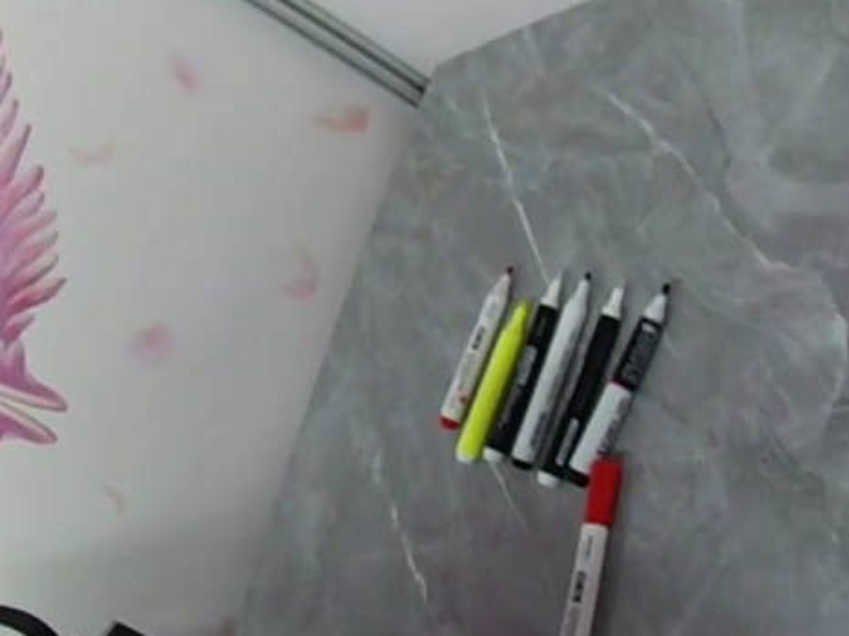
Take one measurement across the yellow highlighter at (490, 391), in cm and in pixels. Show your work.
True span ≈ 12.1 cm
Edge pixels: (464, 461), (525, 302)
Span in the image = sqrt((525 - 464)^2 + (461 - 302)^2) = 170 px
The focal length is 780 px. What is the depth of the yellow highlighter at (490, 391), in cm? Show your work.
Depth = focal length * true span / span in the image = 780 * 12.1 / 170 = 55.5 cm
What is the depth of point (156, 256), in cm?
74.5
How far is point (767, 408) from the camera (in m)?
0.39
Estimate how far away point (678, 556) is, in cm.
38.9
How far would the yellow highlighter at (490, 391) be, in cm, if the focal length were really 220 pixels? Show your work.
Depth = focal length * true span / span in the image = 220 * 12.1 / 170 = 15.7 cm
